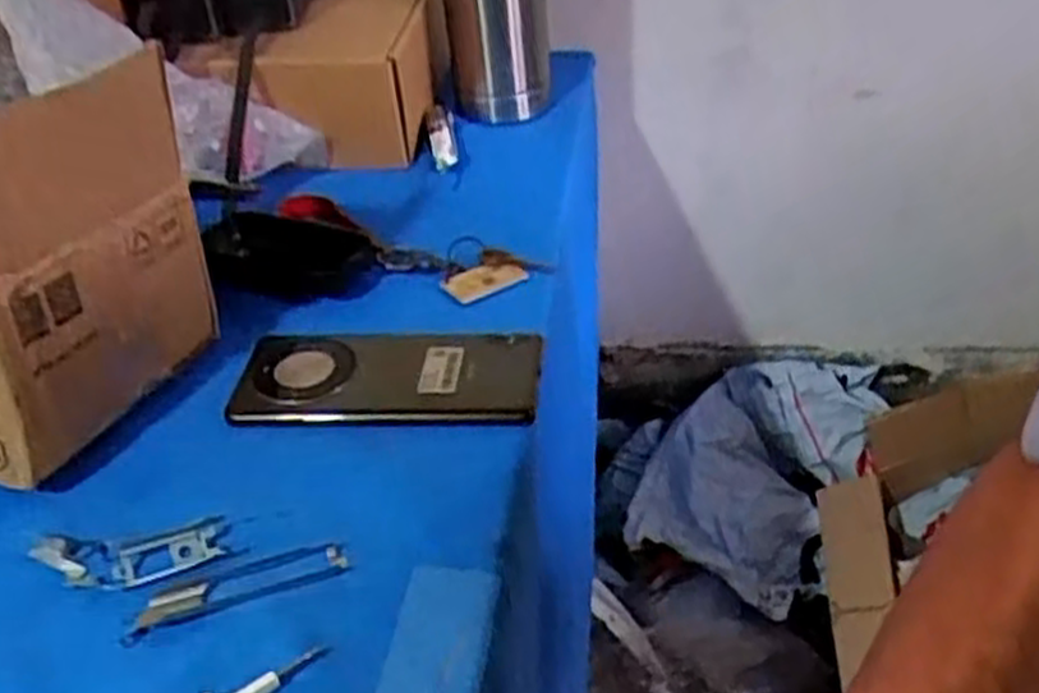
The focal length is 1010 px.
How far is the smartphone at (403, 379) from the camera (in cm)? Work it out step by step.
Opposite edges: (239, 379), (539, 379)
Physical size across the line of sight ≈ 16.6 cm
Size in the image = 539 - 239 = 300 px
Distance from the camera = focal length * physical size / size in the image = 1010 * 16.6 / 300 = 55.9 cm
